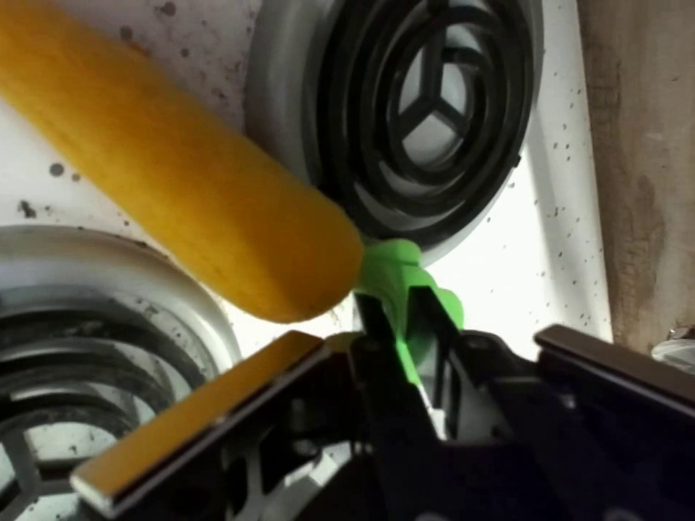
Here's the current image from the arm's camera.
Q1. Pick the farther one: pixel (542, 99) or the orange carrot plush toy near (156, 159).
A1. Pixel (542, 99).

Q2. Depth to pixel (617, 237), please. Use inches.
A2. 13.3 inches.

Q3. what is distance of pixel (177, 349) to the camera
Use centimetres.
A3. 15.4 centimetres.

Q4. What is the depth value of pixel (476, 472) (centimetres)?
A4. 8.3 centimetres.

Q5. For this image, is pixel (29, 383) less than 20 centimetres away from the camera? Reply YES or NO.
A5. YES.

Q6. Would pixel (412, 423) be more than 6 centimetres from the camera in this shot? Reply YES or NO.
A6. YES.

